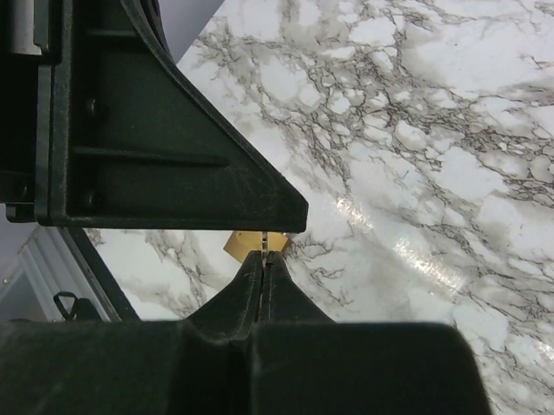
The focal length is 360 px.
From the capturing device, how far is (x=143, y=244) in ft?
1.602

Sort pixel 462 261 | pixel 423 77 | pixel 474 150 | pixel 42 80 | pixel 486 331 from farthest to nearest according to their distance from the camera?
pixel 423 77 → pixel 474 150 → pixel 462 261 → pixel 486 331 → pixel 42 80

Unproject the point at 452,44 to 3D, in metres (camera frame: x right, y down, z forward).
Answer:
(0.184, -0.172, 0.373)

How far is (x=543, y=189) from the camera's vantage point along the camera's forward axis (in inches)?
11.74

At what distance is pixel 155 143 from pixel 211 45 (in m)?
0.479

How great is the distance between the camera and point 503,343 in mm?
279

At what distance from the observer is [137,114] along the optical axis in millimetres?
123

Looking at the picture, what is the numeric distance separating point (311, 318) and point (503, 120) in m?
0.337

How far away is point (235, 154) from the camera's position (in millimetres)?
126

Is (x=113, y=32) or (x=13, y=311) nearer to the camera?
(x=113, y=32)

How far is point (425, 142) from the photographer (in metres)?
0.356

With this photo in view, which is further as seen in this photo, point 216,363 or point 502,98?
point 502,98

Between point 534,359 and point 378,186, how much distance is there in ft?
0.636

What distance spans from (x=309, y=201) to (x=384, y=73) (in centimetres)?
16.6

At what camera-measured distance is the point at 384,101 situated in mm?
389

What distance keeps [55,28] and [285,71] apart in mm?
384

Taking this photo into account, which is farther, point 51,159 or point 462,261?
point 462,261

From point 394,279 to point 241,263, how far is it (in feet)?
0.558

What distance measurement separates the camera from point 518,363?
0.271 m

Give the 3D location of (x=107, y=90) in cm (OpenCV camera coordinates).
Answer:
(-5.8, -4.0, 12.2)

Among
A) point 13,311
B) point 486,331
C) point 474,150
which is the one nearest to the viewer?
point 486,331

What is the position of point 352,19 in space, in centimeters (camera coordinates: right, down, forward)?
(9.3, -23.2, 44.1)

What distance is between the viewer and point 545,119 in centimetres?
31.3
